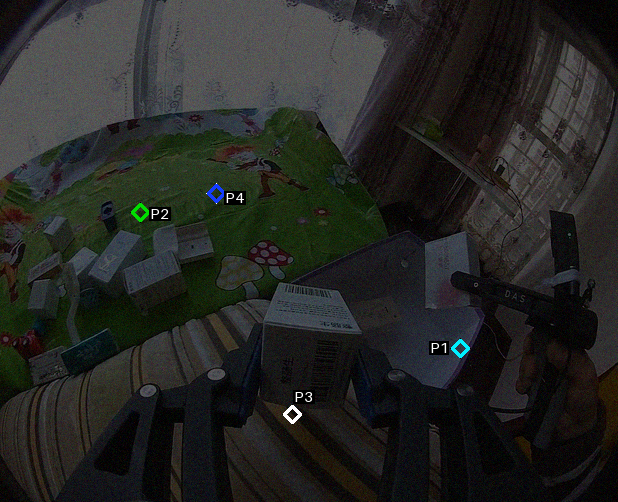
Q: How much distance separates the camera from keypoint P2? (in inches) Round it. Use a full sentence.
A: In camera coordinates, keypoint P2 has a depth of 13 in.
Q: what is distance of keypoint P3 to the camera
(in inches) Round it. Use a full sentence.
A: In camera coordinates, keypoint P3 has a depth of 5 in.
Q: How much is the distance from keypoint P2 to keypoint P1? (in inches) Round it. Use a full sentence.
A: Measured point to point, keypoint P2 and keypoint P1 are 24 in apart.
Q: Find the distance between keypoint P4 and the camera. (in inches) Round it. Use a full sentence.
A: Keypoint P4 appears at a camera distance of 16 in.
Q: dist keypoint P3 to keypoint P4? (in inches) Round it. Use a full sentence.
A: Measured point to point, keypoint P3 and keypoint P4 are 15 in apart.
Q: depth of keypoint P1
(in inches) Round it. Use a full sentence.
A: The estimated depth of keypoint P1 from the camera is 14 in.
